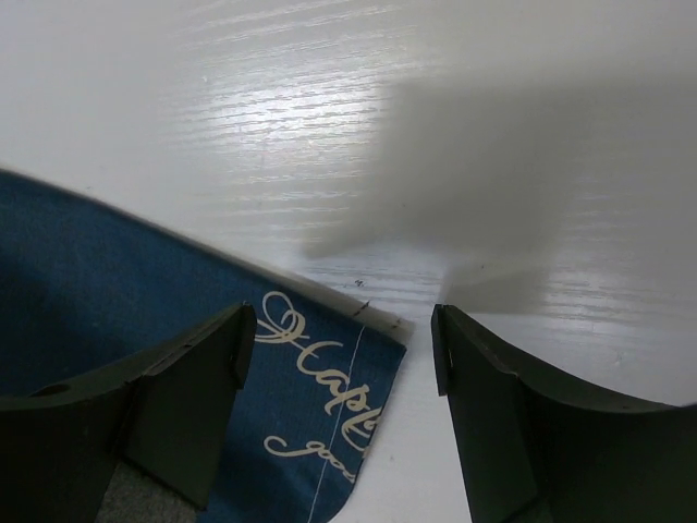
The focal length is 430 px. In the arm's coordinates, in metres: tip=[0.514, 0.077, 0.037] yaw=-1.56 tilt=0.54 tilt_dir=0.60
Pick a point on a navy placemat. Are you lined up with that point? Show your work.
Navy placemat: pixel (100, 286)
Where the gripper would land: (355, 292)
Gap right in the image ~ -0.128 m
Gap up in the image ~ -0.018 m
Image right, in the arm's axes = (cos(yaw), sin(yaw)) = (cos(-1.56), sin(-1.56)) = (0.011, -1.000)
Image up, in the arm's axes = (-sin(yaw), cos(yaw)) = (1.000, 0.011)
Move = gap right * image right + gap up * image up = -0.128 * (0.011, -1.000) + (-0.018) * (1.000, 0.011) = (-0.019, 0.128) m
Goal = tip + move = (0.514, 0.077) + (-0.019, 0.128) = (0.495, 0.205) m
Distance to move = sqrt((-0.019)**2 + 0.128**2) = 0.129 m
Lined up (within 0.02 m)? 0.129 >= 0.02, so no
